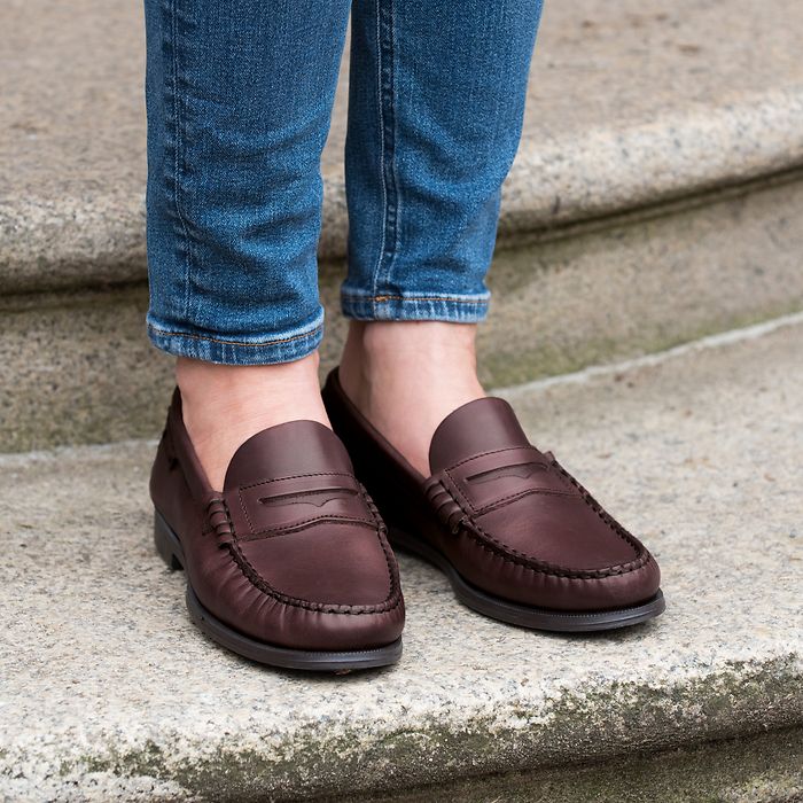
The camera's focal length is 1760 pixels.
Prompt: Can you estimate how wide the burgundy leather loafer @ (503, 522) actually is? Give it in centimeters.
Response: 10.1cm

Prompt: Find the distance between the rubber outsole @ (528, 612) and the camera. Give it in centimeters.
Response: 103.6cm

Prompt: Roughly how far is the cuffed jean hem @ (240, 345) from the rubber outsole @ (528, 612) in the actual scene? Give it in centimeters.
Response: 23.2cm

